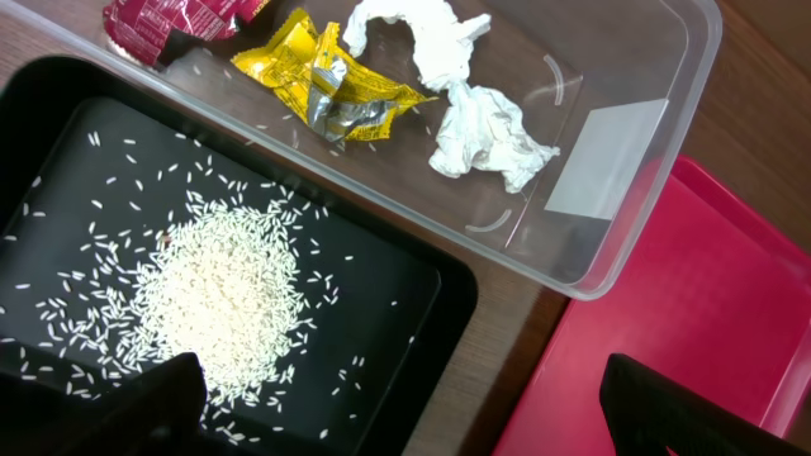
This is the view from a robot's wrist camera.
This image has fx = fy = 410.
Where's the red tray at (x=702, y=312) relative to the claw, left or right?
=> right
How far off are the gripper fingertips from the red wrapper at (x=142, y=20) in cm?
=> 23.2
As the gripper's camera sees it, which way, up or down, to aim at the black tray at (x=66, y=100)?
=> up
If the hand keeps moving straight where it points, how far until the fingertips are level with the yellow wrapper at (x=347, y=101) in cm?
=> 17.8
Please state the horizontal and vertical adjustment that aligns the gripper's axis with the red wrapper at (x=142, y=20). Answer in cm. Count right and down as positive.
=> (-13.9, -7.7)
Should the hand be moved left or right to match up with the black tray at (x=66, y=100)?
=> left
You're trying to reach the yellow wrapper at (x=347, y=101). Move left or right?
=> left
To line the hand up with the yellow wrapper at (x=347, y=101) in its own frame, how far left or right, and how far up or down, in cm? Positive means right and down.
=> (-3.4, -3.3)
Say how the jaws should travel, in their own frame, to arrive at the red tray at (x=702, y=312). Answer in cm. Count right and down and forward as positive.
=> (27.3, 16.2, 23.4)
